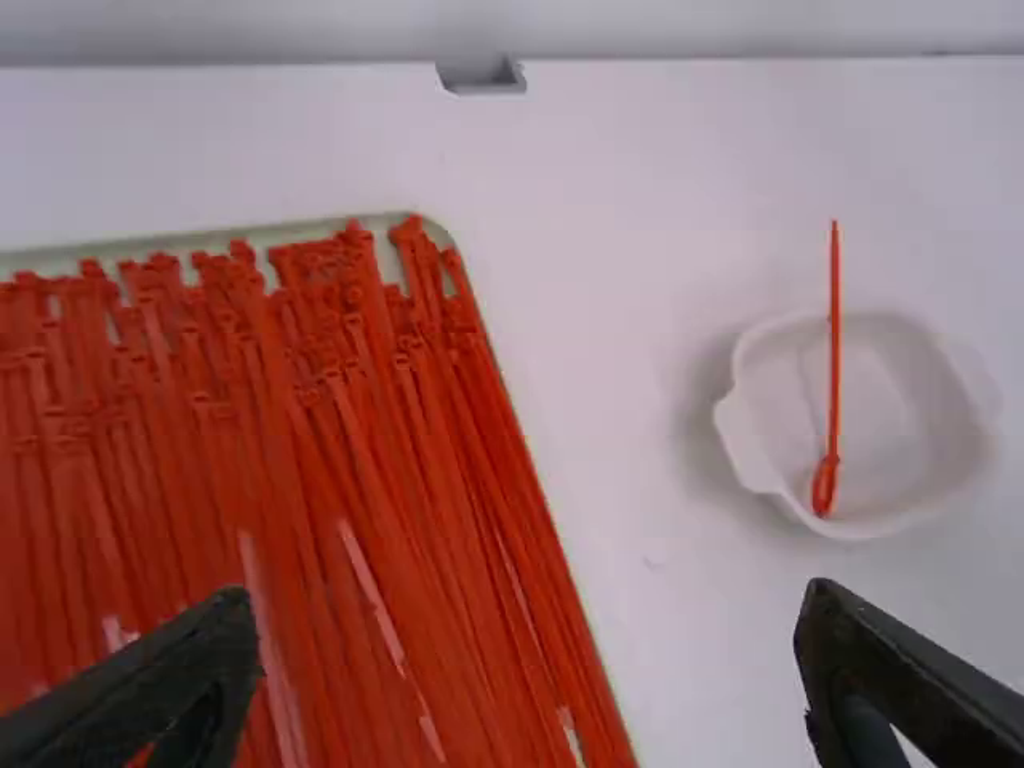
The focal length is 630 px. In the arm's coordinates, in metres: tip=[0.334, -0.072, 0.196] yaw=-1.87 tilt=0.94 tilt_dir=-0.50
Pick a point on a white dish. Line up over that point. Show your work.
White dish: pixel (912, 464)
Where the gripper would land: (403, 672)
Error right in the image ≈ 0.340 m
Error up in the image ≈ 0.133 m
Image right, in the arm's axes = (cos(yaw), sin(yaw)) = (cos(-1.87), sin(-1.87)) = (-0.295, -0.956)
Image up, in the arm's axes = (-sin(yaw), cos(yaw)) = (0.956, -0.295)
Move = error right · image right + error up · image up = 0.340 · (-0.295, -0.956) + 0.133 · (0.956, -0.295) = (0.027, -0.364) m
New position = tip + move = (0.334, -0.072) + (0.027, -0.364) = (0.361, -0.436) m
Length of the move = √(0.027² + (-0.364)²) = 0.365 m
Lined up already (within 0.02 m)? 0.365 ≥ 0.02, so no
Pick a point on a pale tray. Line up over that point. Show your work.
Pale tray: pixel (372, 226)
Where the gripper would land: (403, 672)
Error right in the image ≈ -0.040 m
Error up in the image ≈ 0.244 m
Image right, in the arm's axes = (cos(yaw), sin(yaw)) = (cos(-1.87), sin(-1.87)) = (-0.295, -0.956)
Image up, in the arm's axes = (-sin(yaw), cos(yaw)) = (0.956, -0.295)
Move = error right · image right + error up · image up = -0.040 · (-0.295, -0.956) + 0.244 · (0.956, -0.295) = (0.245, -0.034) m
New position = tip + move = (0.334, -0.072) + (0.245, -0.034) = (0.579, -0.106) m
Length of the move = √(0.245² + (-0.034)²) = 0.247 m
Lined up already (within 0.02 m)? 0.247 ≥ 0.02, so no
